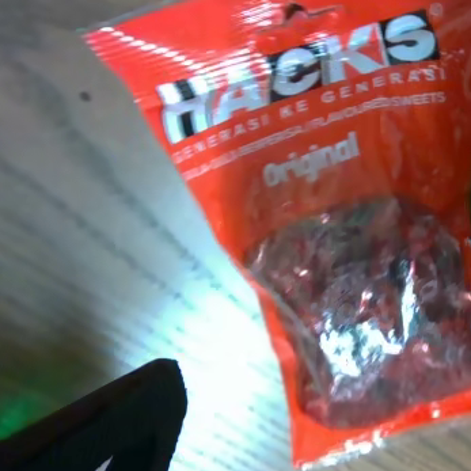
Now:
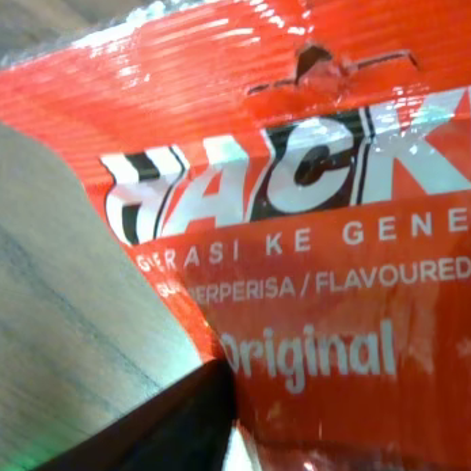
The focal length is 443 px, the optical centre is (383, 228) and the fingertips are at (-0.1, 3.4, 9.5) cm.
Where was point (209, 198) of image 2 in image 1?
[238, 99]
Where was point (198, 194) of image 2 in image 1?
[230, 98]
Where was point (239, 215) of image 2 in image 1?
[261, 102]
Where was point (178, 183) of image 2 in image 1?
[213, 96]
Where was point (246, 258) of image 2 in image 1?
[272, 122]
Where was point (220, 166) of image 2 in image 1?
[238, 83]
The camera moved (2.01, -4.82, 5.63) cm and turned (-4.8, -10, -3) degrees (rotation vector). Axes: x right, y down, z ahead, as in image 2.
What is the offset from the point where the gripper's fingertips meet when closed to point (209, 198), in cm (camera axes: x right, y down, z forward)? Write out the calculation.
Same point in image 1: (238, 99)
Lens distortion: small
Without the rotation = (238, 99) rotated by (4.8, 10, 3) degrees = (325, 58)
Shift in y = 58 − 198 = -140 px
Pixels from centre = 58 − 228 = -170 px
Depth = (focal length × move down − pixels from centre × move ahead) / shift = (443 × (-4.82) − (-170) × 5.63) / (-140) = (-2135.26 − (-957.1)) / (-140) = -1178.16 / (-140) = 8.4 cm
Right of the camera = (x − centre x) × depth / focal length = (209 − 383) × 8.4 / 443 = -3.3 cm
Down from the camera = (y − centre y) × depth / focal length = (198 − 228) × 8.4 / 443 = -0.6 cm
From the fingertips = (right, down, depth) − fingertips = (-3.3, -0.6, 8.4) − (-0.1, 3.4, 9.5) = (-3.2, -4.0, -1.1) cm
Would the fingertips close on that exact spot? no
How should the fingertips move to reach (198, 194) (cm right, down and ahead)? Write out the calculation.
Same point in image 1: (230, 98)
Lens distortion: small
Without the rotation = (230, 98) rotated by (4.8, 10, 3) degrees = (317, 57)
Shift in y = 57 − 194 = -137 px
Pixels from centre = 57 − 228 = -171 px
Depth = (focal length × move down − pixels from centre × move ahead) / shift = (443 × (-4.82) − (-171) × 5.63) / (-137) = (-2135.26 − (-962.73)) / (-137) = -1172.53 / (-137) = 8.6 cm
Right of the camera = (x − centre x) × depth / focal length = (198 − 383) × 8.6 / 443 = -3.6 cm
Down from the camera = (y − centre y) × depth / focal length = (194 − 228) × 8.6 / 443 = -0.7 cm
From the fingertips = (right, down, depth) − fingertips = (-3.6, -0.7, 8.6) − (-0.1, 3.4, 9.5) = (-3.5, -4.1, -0.9) cm
Would the fingertips close on that exact spot? no
